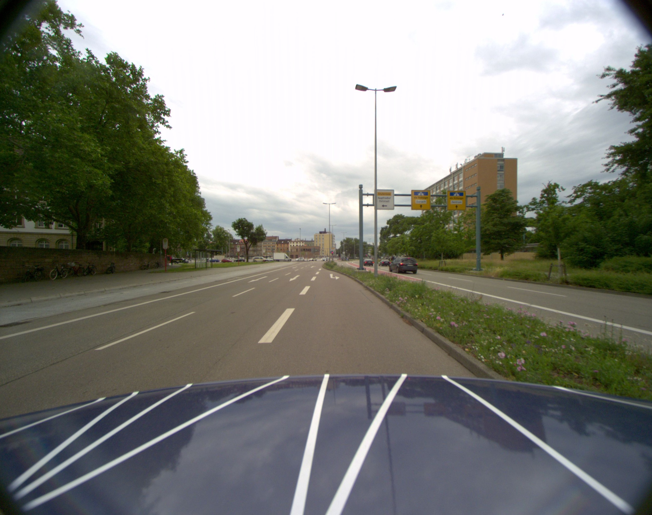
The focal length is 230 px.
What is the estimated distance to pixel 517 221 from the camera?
30.6m

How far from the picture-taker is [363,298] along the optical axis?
30.0 feet

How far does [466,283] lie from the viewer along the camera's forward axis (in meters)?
14.6

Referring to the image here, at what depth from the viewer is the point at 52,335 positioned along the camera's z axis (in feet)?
18.7

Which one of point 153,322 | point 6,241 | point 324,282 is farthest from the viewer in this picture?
point 6,241

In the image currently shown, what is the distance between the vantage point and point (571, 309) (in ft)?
24.2

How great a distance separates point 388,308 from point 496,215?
119 ft

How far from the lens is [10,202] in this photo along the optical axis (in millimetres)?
14749

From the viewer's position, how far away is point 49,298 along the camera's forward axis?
9965 mm

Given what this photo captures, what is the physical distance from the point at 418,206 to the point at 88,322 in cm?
2096

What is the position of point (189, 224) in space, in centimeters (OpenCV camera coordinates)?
(-1593, -410, 2654)

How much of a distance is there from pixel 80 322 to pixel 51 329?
28.1 inches

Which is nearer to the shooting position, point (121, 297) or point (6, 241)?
point (121, 297)

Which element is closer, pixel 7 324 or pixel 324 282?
pixel 7 324

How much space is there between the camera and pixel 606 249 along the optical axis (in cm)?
1834

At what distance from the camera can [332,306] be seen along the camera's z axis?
26.0 ft

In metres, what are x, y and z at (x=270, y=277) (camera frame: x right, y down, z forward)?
(-5.27, 1.58, 21.16)

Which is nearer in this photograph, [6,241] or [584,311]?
[584,311]

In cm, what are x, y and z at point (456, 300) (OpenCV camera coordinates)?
(418, 130, 743)

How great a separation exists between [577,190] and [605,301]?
28.3 meters

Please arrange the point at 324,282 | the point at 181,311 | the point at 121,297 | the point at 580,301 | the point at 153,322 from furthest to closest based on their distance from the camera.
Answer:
1. the point at 324,282
2. the point at 121,297
3. the point at 580,301
4. the point at 181,311
5. the point at 153,322

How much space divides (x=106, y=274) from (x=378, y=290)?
83.9 feet

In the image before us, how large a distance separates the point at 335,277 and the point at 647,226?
84.0 ft
